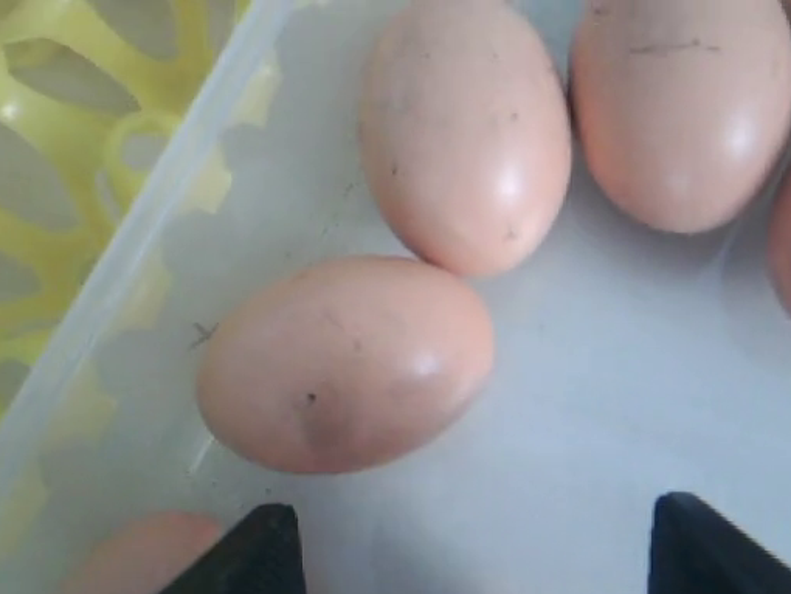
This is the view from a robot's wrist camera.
Operator: If I'm looking through this camera, how far away is the brown egg at pixel (354, 357)? [centimeters] A rough figure will do.
Robot: about 13 cm
Operator: How far left or right should I steer the arm to line up with the brown egg at pixel (354, 357)? [centimeters] A rough figure will do.
Robot: 2 cm to the left
Operator: Given the wrist camera frame, should the end effector be moved up or down to point directly at the brown egg at pixel (354, 357)?
Robot: up
